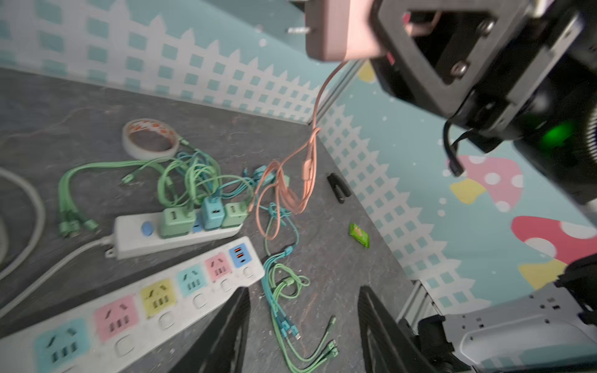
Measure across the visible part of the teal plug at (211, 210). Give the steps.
True span: about 5.0 cm
Endpoints: (208, 196), (216, 227)
Span in pixels = sqrt((216 - 208)^2 + (227 - 196)^2) = 32 px
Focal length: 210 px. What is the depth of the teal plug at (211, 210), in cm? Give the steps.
Depth = focal length * true span / span in pixels = 210 * 5.0 / 32 = 32.8 cm
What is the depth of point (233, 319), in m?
0.076
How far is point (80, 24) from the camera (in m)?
0.374
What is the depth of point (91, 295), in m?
0.257
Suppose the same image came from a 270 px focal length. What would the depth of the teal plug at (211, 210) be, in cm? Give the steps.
Depth = focal length * true span / span in pixels = 270 * 5.0 / 32 = 42.2 cm
